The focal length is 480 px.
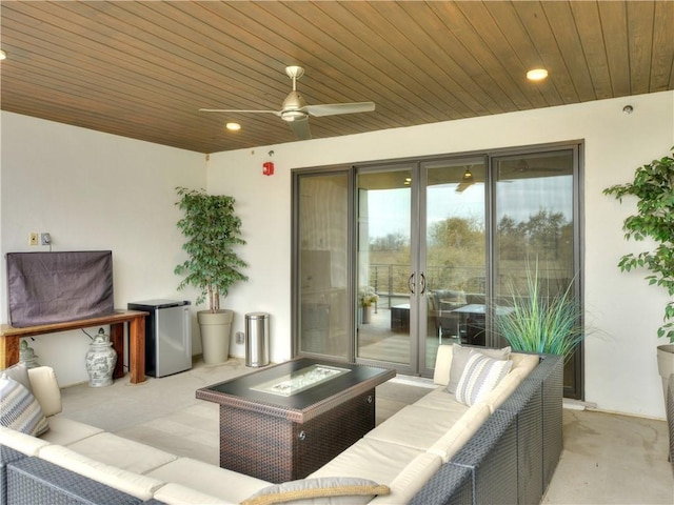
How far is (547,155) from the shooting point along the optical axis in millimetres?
4434

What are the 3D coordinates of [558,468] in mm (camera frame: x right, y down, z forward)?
(1410, 1377, 3076)

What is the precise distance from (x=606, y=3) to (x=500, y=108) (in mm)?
1893

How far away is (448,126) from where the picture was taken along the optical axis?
15.9 feet

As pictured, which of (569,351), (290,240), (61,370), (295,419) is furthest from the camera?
(290,240)

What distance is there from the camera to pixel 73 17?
2.65m

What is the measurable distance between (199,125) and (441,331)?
3263mm

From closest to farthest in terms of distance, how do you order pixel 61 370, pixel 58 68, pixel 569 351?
pixel 58 68
pixel 569 351
pixel 61 370

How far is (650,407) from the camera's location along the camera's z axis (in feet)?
13.0

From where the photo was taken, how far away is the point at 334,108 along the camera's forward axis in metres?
3.21

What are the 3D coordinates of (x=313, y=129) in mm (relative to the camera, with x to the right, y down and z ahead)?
(-252, -1304, 5141)

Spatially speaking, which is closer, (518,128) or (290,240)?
(518,128)

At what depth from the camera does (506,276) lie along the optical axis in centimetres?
461

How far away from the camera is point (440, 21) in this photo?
2699 millimetres

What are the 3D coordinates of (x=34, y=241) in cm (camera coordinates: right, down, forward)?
(-291, -11, 464)

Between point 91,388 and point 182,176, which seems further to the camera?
point 182,176

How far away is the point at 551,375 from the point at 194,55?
303cm

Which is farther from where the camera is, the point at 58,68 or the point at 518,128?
the point at 518,128

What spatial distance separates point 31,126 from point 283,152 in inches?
102

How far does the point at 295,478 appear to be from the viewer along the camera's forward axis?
2.52 meters

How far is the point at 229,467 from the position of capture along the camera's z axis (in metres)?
2.73

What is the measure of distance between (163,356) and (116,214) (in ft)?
5.45

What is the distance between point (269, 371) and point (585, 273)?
2833mm
